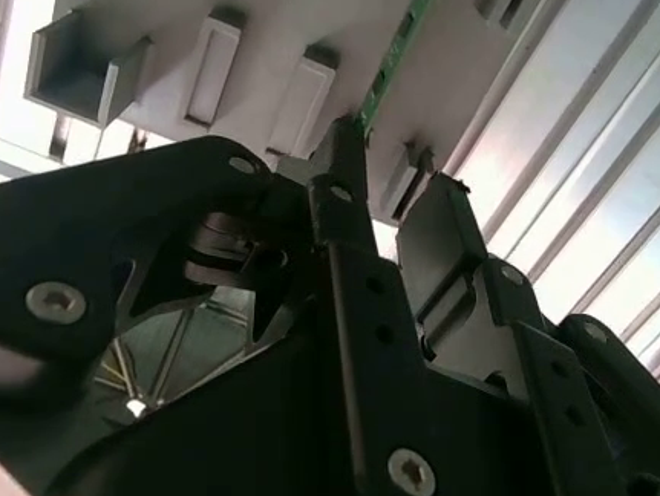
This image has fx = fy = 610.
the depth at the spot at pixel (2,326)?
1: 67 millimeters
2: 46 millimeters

1

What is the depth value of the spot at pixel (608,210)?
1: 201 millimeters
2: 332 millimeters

2

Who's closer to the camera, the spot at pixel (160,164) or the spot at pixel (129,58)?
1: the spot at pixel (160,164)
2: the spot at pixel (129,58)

1

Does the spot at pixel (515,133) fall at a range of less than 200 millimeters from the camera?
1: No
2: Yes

1

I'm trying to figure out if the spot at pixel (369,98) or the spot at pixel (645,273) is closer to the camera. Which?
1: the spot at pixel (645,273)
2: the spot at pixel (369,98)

2

